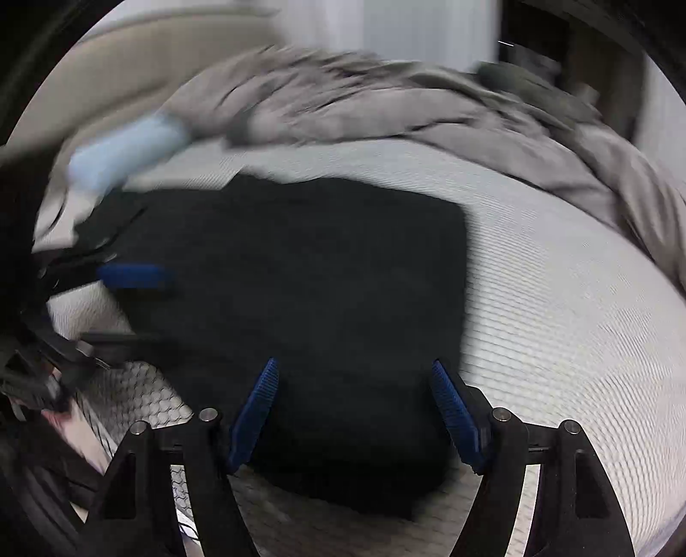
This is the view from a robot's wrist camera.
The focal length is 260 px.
distance from camera to the spot at pixel x=306, y=109: 55.0 centimeters
deeper of the spot at pixel x=372, y=132 and the spot at pixel x=506, y=343: the spot at pixel x=372, y=132
estimated 3D distance, the spot at pixel x=163, y=136 to the spot at pixel x=506, y=343: 96.4 centimeters
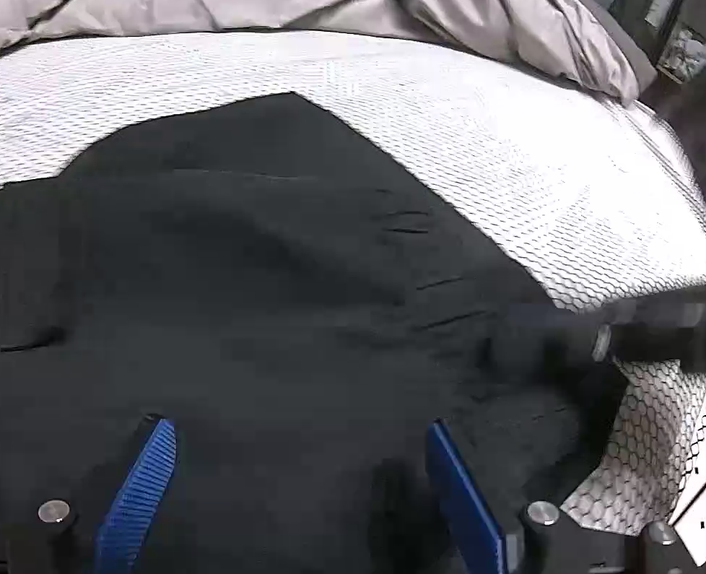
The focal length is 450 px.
distance from camera to the spot at pixel x=555, y=534: 7.0 centimeters
deeper of the spot at pixel x=489, y=25 and the spot at pixel x=517, y=517: the spot at pixel x=489, y=25
estimated 3D distance, the spot at pixel x=489, y=25 to the spot at pixel x=169, y=3: 47.5 centimeters
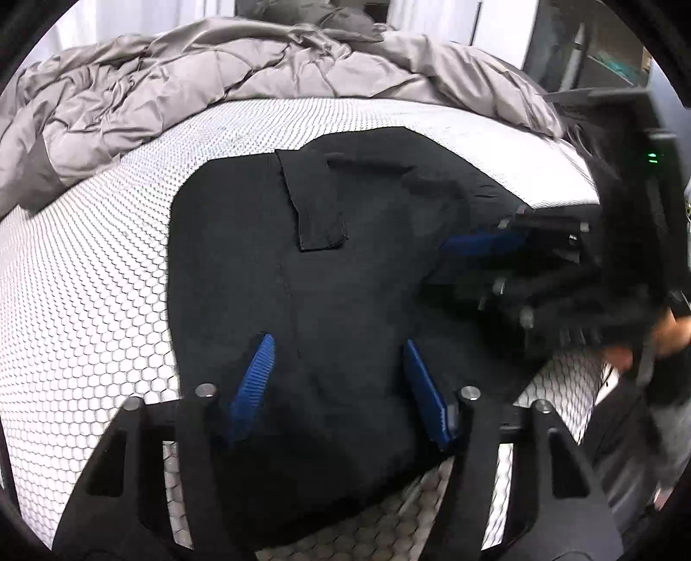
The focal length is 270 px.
distance from camera to the spot at pixel x=187, y=417: 6.1 centimeters
deeper of the spot at pixel x=296, y=196 and the spot at pixel x=282, y=407: the spot at pixel x=296, y=196
estimated 3D distance, the spot at pixel x=340, y=470 to the spot at pixel x=365, y=455: 1.3 centimeters
